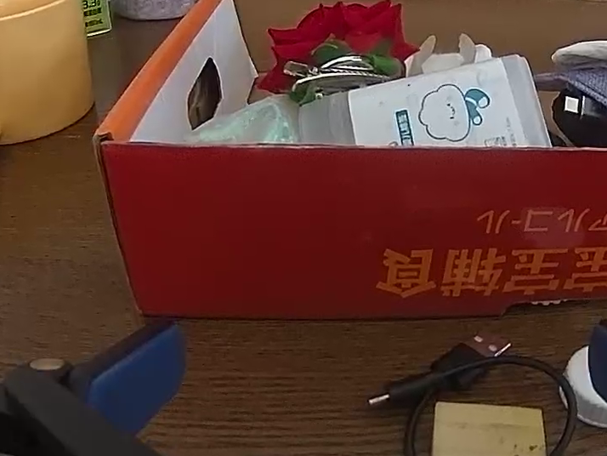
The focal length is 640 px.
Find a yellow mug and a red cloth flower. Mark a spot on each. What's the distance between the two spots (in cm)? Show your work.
Yellow mug: pixel (10, 77), depth ≈ 30.8 cm
Red cloth flower: pixel (360, 28), depth ≈ 22.9 cm
Offset across the image ≈ 20.0 cm
Depth offset = 30.8 - 22.9 = 7.9 cm
Straight-line distance = sqrt(offset across the image^2 + depth offset^2) = sqrt(20.0^2 + 7.9^2) = 21.5 cm
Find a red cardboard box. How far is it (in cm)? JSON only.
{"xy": [223, 231], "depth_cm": 19.4}
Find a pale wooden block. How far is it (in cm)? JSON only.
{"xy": [483, 442], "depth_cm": 16.0}
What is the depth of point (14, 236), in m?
0.253
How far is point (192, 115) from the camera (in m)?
0.270
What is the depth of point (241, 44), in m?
0.385
